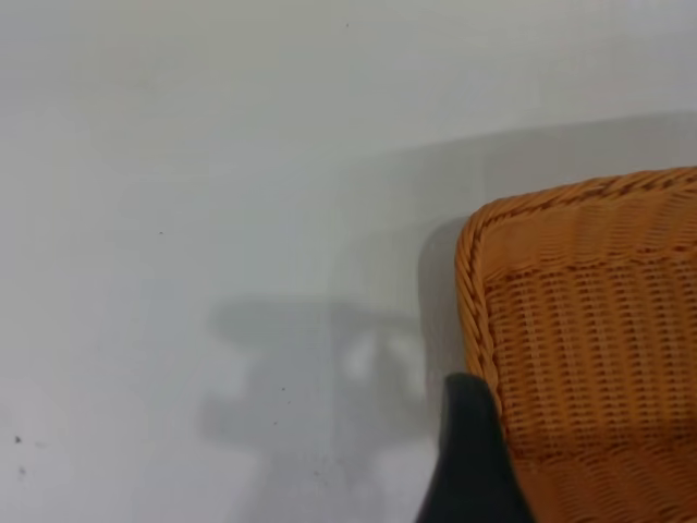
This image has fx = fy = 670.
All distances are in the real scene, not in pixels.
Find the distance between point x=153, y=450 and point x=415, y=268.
About 20.1 cm.
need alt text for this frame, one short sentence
A dark gripper finger beside a woven orange-brown basket on a pale, speckled surface.
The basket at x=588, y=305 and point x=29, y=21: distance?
Just about 41.5 cm.
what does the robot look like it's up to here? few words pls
Moving the gripper near a basket
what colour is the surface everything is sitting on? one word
White
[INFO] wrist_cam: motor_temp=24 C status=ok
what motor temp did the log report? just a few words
24 C
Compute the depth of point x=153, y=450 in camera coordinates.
It's 41.2 cm away.
